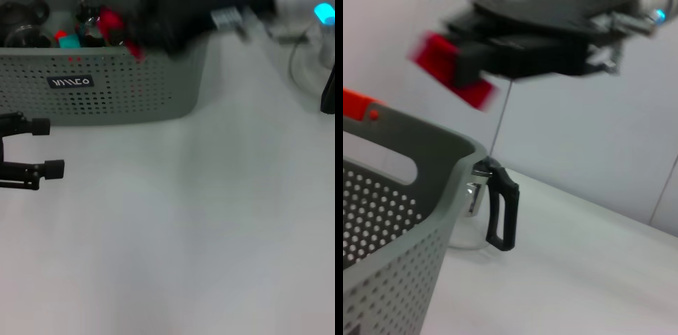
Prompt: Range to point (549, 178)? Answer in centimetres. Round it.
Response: About 97 centimetres.

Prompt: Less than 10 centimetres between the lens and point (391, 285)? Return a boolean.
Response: False

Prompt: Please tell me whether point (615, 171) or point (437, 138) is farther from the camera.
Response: Point (615, 171).

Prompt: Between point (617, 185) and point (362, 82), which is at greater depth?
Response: Point (617, 185).

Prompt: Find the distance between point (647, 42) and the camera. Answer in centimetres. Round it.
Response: About 84 centimetres.

